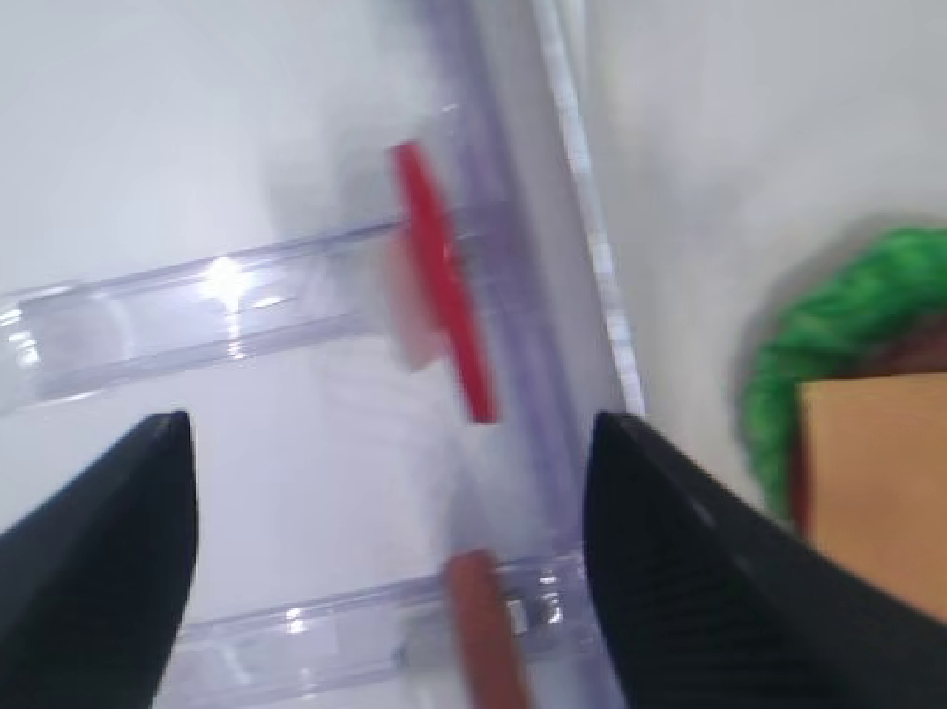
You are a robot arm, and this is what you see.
Relative to my fingers, the standing tomato slice @ (439, 277) is on my right.
Measured along the approach axis, the fingertips are short of the standing tomato slice @ (439, 277) by 10.7 cm.
